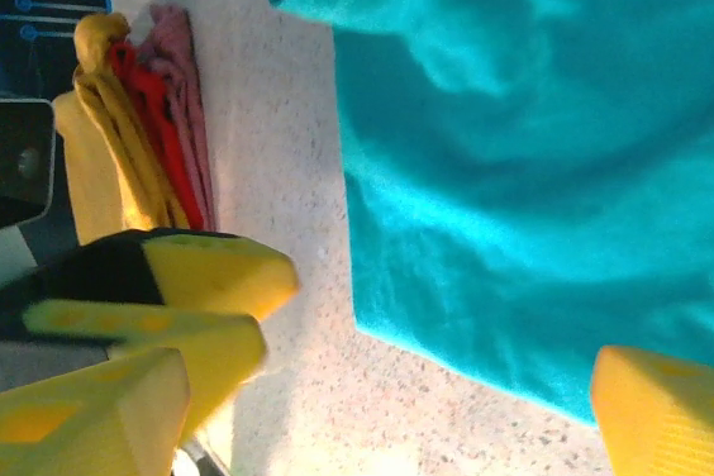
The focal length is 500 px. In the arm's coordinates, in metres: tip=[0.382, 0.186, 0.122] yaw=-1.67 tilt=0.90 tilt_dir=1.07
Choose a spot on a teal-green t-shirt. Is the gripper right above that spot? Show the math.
Teal-green t-shirt: pixel (571, 133)
Going straight down, the gripper lands at: (615, 269)
Gap right in the picture ≈ -0.020 m
Gap up in the picture ≈ 0.041 m
Picture right, in the arm's axes = (cos(yaw), sin(yaw)) = (cos(-1.67), sin(-1.67)) = (-0.099, -0.995)
Picture up, in the arm's axes = (-sin(yaw), cos(yaw)) = (0.995, -0.099)
Move = gap right × picture right + gap up × picture up = -0.020 × (-0.099, -0.995) + 0.041 × (0.995, -0.099) = (0.043, 0.016) m
New position = tip + move = (0.382, 0.186) + (0.043, 0.016) = (0.425, 0.202) m
Distance to move = √(0.043² + 0.016²) = 0.046 m
Lined up (within 0.02 m)? 0.046 ≥ 0.02, so no
